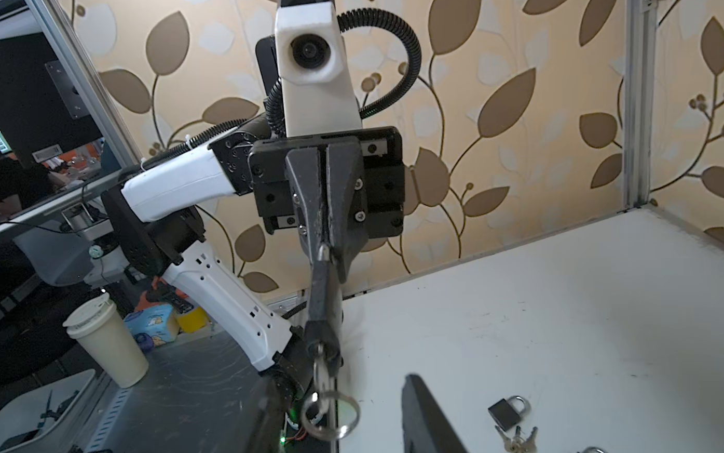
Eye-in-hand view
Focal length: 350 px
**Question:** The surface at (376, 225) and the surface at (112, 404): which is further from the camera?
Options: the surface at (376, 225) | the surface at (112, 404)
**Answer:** the surface at (112, 404)

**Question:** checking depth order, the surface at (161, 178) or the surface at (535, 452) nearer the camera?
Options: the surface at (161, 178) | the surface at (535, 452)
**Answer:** the surface at (161, 178)

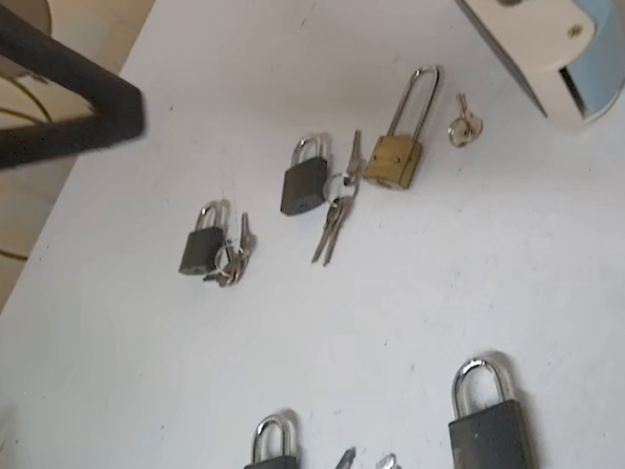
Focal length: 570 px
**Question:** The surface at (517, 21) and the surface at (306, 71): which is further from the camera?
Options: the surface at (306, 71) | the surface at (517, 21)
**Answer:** the surface at (306, 71)

